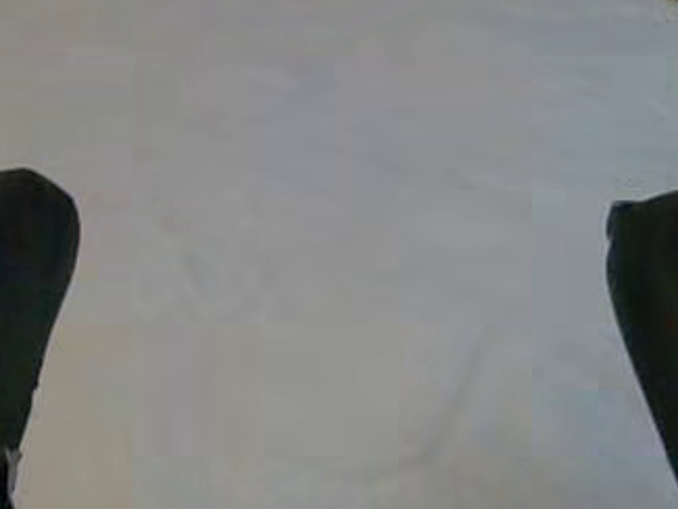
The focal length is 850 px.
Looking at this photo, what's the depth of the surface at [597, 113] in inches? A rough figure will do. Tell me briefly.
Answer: Roughly 20 inches.
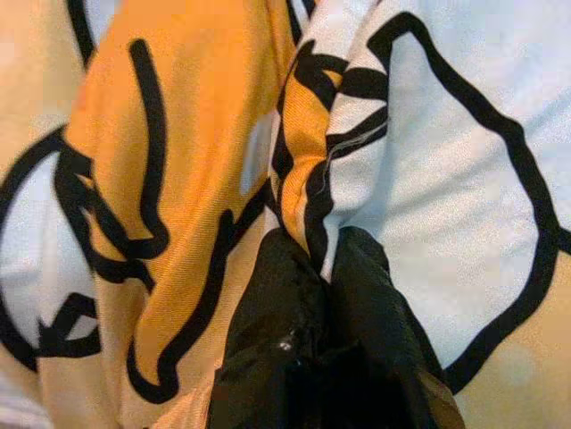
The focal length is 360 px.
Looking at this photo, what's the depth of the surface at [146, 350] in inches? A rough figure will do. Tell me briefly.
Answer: Roughly 4 inches.
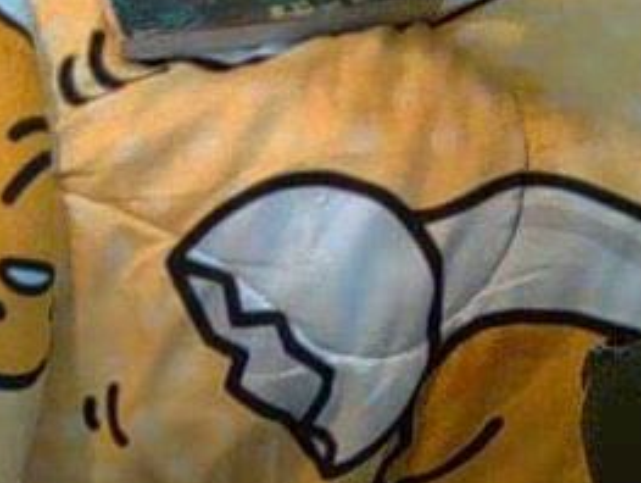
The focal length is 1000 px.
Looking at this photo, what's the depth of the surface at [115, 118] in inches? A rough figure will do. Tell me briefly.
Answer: Roughly 15 inches.
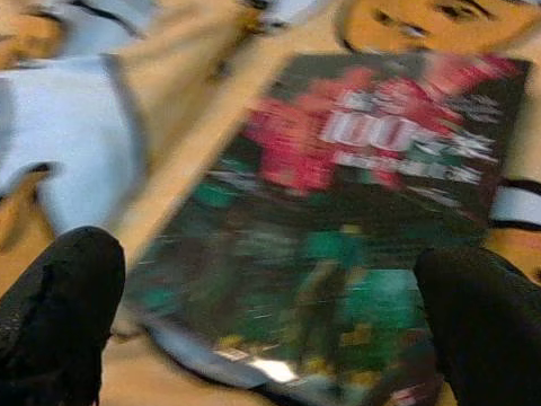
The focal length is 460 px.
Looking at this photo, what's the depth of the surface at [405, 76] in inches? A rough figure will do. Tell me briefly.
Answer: Roughly 11 inches.
